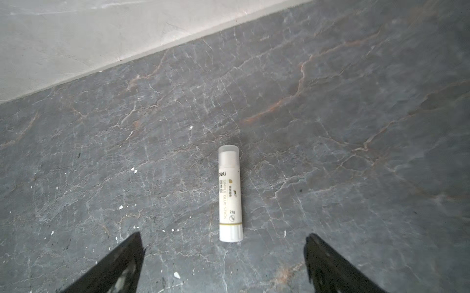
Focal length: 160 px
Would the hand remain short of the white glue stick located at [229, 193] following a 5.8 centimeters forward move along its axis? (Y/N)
Y
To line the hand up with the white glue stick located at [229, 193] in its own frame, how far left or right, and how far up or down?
0.7 centimeters to the right and 3.6 centimeters down
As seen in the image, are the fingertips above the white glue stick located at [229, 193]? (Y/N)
N
